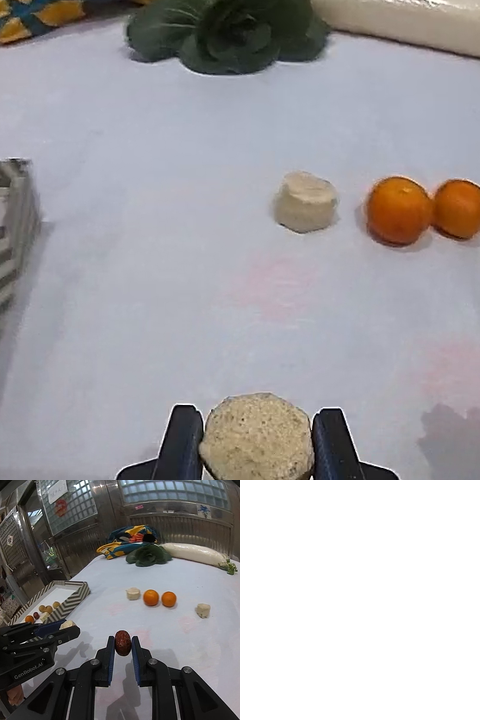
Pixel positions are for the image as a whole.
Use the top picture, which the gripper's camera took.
viewer distance to the table seen at (130, 271): 23 centimeters
the point at (443, 72) observed depth: 44 centimeters
more distant: the point at (7, 460) or the pale speckled chunk seen at (257, 460): The point at (7, 460)
depth reading for the point at (245, 289): 23 centimeters
closer to viewer the point at (149, 93) vs the point at (385, 163): The point at (385, 163)
